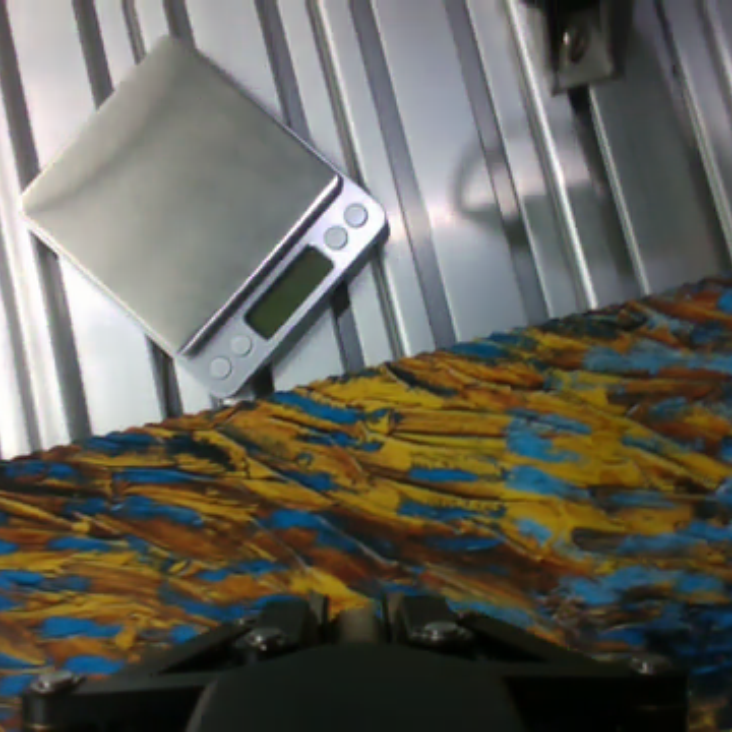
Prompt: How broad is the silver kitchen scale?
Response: approximately 123 mm

